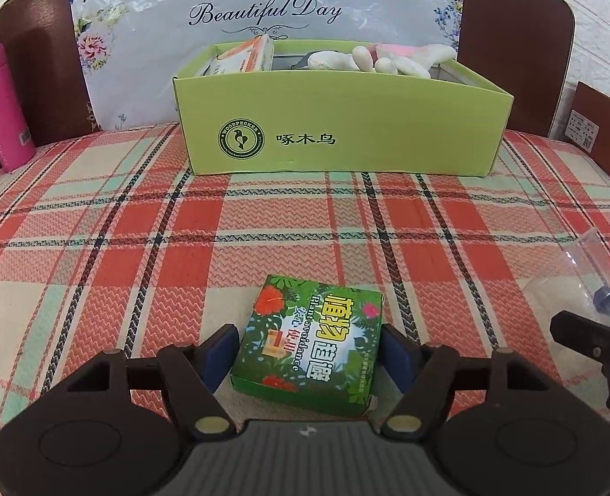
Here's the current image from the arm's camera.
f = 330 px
**Quick one: the surface at (251, 341) or the surface at (117, 342), which is farther out from the camera?
Options: the surface at (117, 342) | the surface at (251, 341)**
the surface at (117, 342)

**Quick one: the surface at (195, 491) or the surface at (47, 347), which is farther out from the camera?
Options: the surface at (195, 491) | the surface at (47, 347)**
the surface at (47, 347)

**Quick one: the surface at (84, 349) or the surface at (371, 190), which is farther out from the camera?
Options: the surface at (84, 349) | the surface at (371, 190)**
the surface at (371, 190)

**Does the gap between the lens and the surface at (146, 137) exceed 0.2m?
Options: Yes | No**
Yes

**How far is it from the surface at (251, 341) over to the surface at (146, 137)?
Options: 0.664m | 0.305m**
0.305m

**Now find how far the surface at (371, 190) is from the surface at (47, 347).
Options: 0.425m | 0.258m | 0.156m**
0.258m

